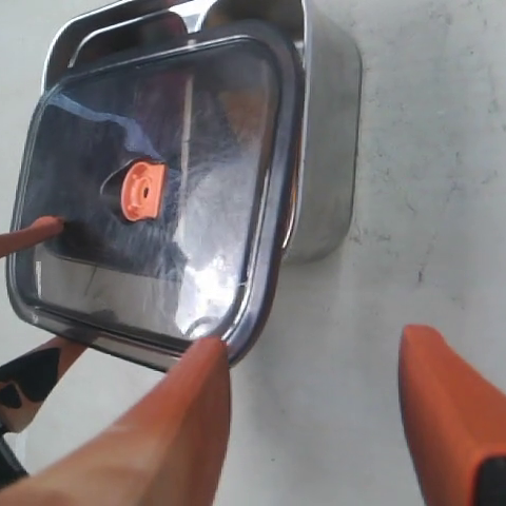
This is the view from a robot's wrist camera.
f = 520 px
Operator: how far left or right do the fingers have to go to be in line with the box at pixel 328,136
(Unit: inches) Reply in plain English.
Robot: To be in line with the box at pixel 328,136, the fingertips should slide 0.3 inches right.
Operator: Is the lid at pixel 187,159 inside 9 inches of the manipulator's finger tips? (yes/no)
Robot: yes
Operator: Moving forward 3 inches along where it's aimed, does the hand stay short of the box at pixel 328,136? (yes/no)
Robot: yes
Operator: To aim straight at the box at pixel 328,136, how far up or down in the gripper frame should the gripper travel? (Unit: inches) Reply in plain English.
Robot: According to the wrist camera, the box at pixel 328,136 sits relative to the claw's center line at 1.1 inches up.
